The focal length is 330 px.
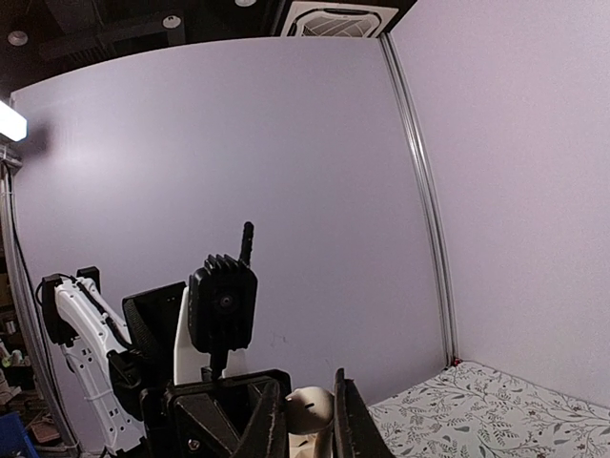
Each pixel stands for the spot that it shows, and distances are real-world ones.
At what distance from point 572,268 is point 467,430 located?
1.168 feet

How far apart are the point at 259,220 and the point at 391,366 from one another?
0.50m

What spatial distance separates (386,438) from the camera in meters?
0.53

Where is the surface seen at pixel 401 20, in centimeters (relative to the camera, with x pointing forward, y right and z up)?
(74.4, 26.3, 56.8)

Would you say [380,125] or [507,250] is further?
[380,125]

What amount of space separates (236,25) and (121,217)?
7.862ft

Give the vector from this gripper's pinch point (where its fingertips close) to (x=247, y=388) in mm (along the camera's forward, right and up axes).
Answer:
(83, -37, -44)

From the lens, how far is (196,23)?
7.232 ft

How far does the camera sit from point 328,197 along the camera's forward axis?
29.57 inches

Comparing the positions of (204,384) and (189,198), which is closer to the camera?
(204,384)

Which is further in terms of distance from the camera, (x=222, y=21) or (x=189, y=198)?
(x=222, y=21)

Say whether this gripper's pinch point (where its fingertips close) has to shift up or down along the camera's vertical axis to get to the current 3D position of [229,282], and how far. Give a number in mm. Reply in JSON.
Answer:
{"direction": "up", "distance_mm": 23}

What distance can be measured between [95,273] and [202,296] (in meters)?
0.36

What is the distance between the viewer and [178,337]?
184mm

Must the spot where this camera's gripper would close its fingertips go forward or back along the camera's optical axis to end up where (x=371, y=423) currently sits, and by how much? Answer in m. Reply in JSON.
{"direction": "back", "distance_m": 0.027}

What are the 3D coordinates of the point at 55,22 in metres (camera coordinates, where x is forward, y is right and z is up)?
(1.680, -1.987, 1.623)

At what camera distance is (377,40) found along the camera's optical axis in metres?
0.82

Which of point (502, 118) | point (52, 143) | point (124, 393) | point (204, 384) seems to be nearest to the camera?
point (204, 384)

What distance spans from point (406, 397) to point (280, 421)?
0.73 m

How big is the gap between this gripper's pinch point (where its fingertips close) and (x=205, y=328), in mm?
92

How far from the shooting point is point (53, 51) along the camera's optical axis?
69.89 inches

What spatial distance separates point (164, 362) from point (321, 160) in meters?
0.61

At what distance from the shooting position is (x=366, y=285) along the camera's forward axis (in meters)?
0.77

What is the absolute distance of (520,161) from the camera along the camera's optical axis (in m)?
0.53

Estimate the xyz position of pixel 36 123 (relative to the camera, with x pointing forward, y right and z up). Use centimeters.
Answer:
(56.5, -64.6, 24.8)

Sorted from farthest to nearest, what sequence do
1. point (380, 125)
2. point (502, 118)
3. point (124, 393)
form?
point (380, 125) → point (502, 118) → point (124, 393)

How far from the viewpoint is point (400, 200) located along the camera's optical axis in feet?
2.63
